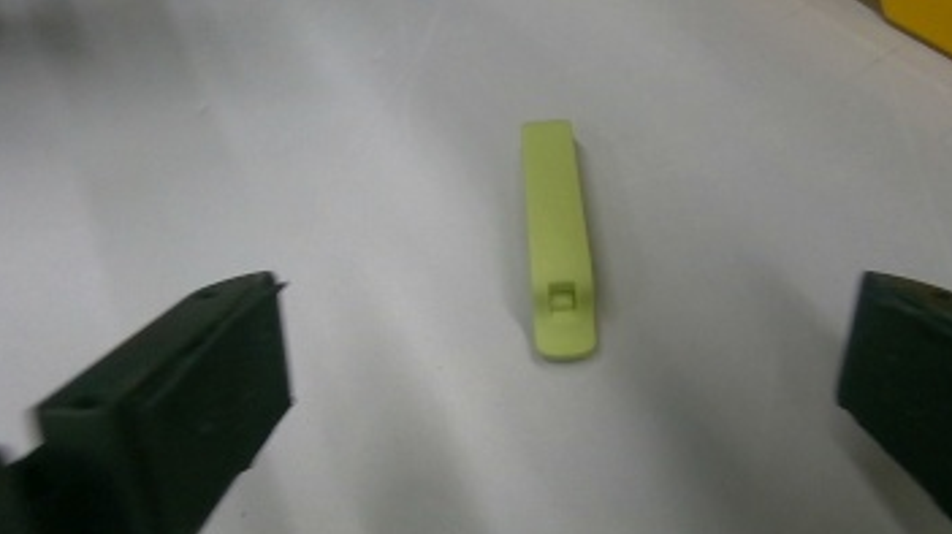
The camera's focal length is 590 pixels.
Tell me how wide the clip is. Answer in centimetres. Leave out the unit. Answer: 1.3
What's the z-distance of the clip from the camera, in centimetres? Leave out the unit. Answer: 13.2
